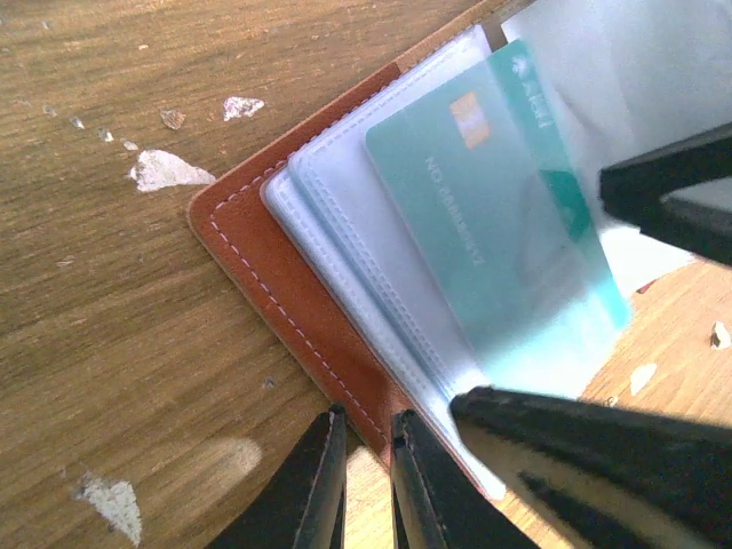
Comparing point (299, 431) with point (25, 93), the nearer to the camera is point (25, 93).
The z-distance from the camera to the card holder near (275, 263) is 8.7 cm.
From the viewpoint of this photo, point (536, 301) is 11.4 cm away.
